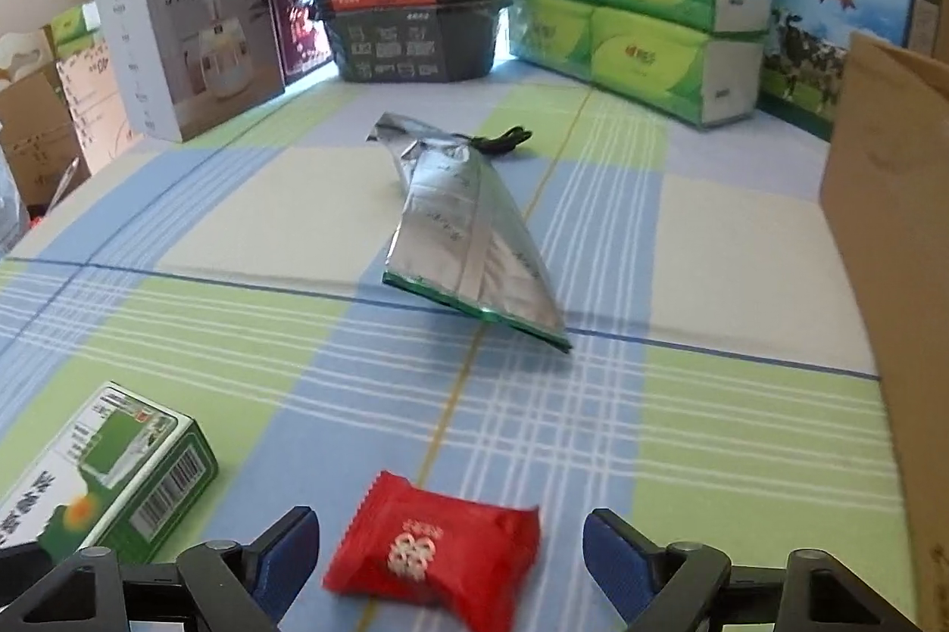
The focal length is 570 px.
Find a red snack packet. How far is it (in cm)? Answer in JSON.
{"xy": [415, 546], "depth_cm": 15.3}
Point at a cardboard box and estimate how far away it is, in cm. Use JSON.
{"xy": [188, 27], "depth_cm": 40.3}
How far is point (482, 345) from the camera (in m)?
0.252
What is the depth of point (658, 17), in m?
0.376
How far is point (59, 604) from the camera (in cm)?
6.7
